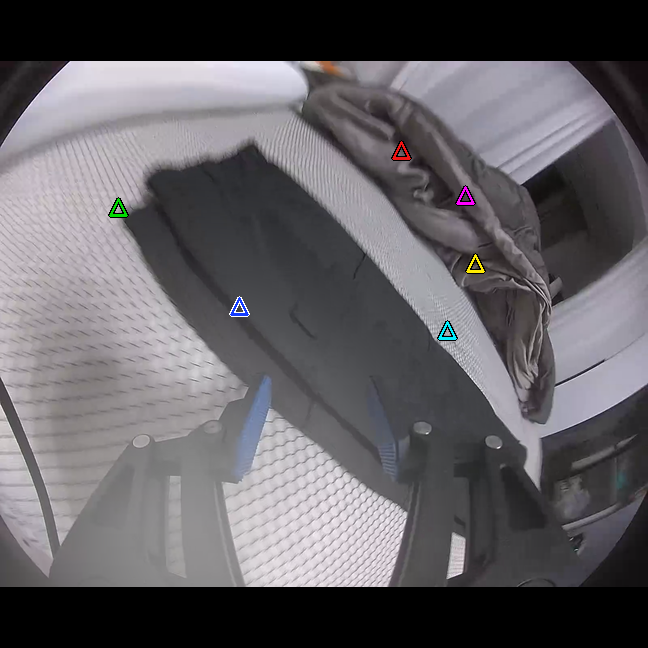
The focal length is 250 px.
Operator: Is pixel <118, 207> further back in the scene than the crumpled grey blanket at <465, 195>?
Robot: No.
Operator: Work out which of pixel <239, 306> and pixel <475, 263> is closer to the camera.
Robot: Pixel <239, 306>.
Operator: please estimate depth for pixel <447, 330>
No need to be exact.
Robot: Pixel <447, 330> sits about 495 millimetres away.
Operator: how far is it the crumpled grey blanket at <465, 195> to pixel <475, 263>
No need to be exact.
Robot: Roughly 205 millimetres in a straight line.
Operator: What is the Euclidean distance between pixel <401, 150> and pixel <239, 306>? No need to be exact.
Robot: That's roughly 503 millimetres.
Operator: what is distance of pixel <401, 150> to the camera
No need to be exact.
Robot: I'd estimate 442 millimetres.
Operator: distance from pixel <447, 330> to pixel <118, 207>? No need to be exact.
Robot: My estimate is 580 millimetres.
